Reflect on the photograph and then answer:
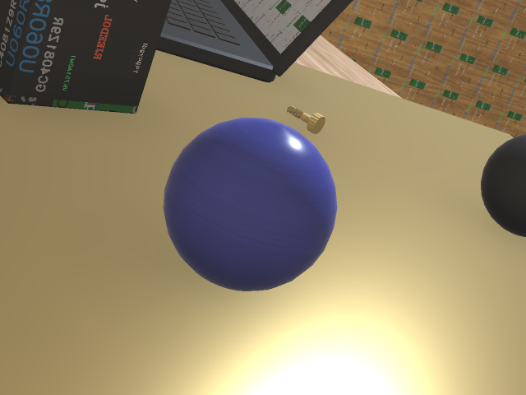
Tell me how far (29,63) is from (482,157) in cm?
35.5

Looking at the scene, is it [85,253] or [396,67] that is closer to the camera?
[85,253]

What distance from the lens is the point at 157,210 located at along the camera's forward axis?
0.30 metres

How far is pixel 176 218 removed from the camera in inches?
9.59

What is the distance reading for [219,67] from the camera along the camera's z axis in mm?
537

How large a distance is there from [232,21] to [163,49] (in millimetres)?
139

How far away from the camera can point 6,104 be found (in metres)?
0.34

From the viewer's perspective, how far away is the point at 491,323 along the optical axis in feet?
1.03

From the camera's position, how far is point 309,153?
0.805 feet

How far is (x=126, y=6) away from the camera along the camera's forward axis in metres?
0.36

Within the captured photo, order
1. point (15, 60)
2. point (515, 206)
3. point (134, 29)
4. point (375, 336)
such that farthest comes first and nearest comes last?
point (515, 206)
point (134, 29)
point (15, 60)
point (375, 336)

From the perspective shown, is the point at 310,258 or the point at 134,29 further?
the point at 134,29

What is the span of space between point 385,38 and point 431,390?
11.766 feet

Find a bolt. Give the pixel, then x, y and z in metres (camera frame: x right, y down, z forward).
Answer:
(311, 122), at (0.029, -0.045, 0.469)

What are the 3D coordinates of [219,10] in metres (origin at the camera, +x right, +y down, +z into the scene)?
(-0.038, -0.160, 0.674)

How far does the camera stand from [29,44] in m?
0.34

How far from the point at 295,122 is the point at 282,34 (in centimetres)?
11.1

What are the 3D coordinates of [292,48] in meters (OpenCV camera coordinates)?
(0.021, -0.102, 0.542)
